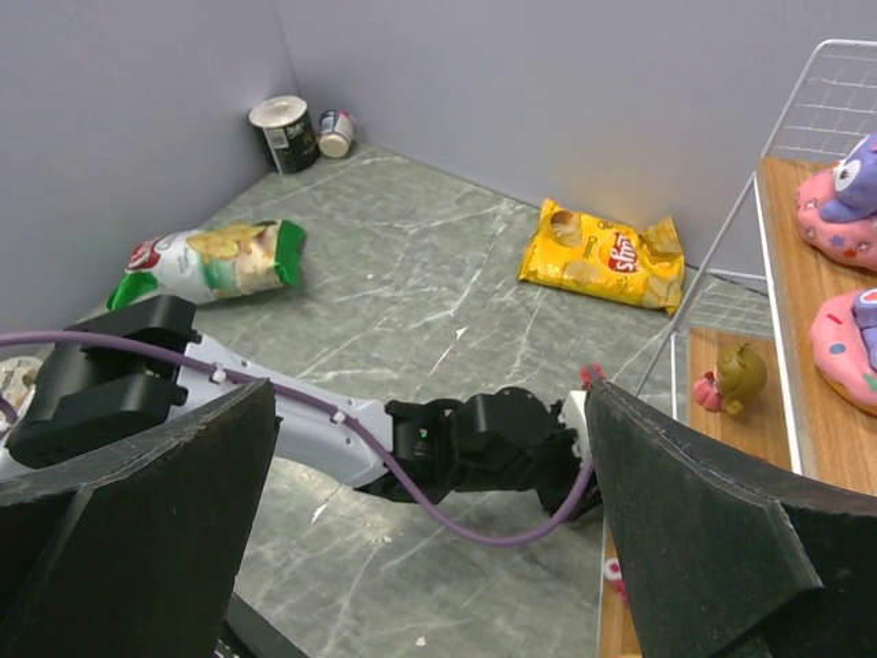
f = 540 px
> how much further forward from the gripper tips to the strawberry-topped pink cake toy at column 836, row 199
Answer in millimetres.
Roughly 128 millimetres.
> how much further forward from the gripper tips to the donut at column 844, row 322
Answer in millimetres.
Roughly 62 millimetres.
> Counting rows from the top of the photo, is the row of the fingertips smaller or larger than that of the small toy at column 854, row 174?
Larger.
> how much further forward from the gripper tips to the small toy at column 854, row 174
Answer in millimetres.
Roughly 124 millimetres.
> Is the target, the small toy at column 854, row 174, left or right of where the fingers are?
Right.
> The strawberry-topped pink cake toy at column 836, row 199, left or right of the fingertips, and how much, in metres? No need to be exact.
Right by 0.19 metres.
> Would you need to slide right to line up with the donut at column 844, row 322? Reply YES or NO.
YES.
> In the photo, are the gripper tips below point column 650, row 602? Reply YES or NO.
NO.
